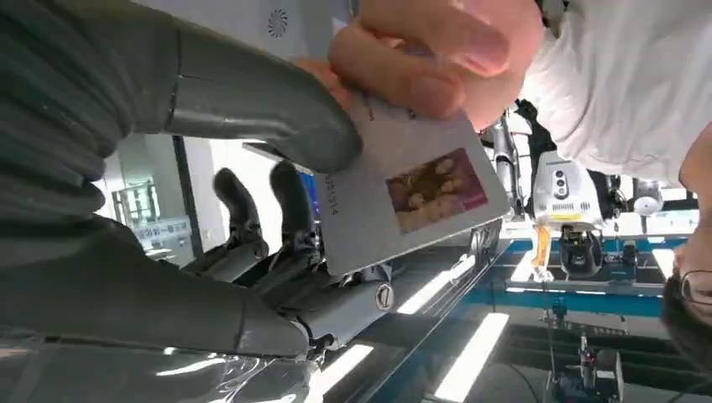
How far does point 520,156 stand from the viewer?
1925 mm

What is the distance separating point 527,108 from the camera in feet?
5.732

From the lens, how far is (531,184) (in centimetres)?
174.1

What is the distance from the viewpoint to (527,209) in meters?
1.838

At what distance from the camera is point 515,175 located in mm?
1910
